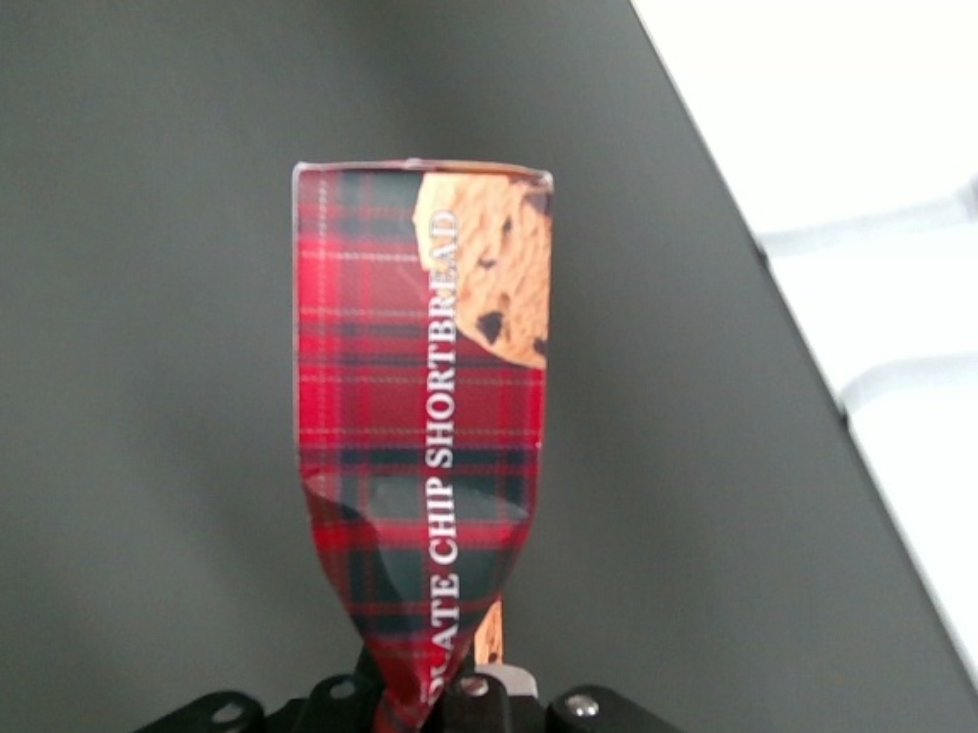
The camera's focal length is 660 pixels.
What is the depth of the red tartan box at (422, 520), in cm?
10.0
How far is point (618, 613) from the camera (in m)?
0.35
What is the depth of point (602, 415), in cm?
35.1
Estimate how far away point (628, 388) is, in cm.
35.1
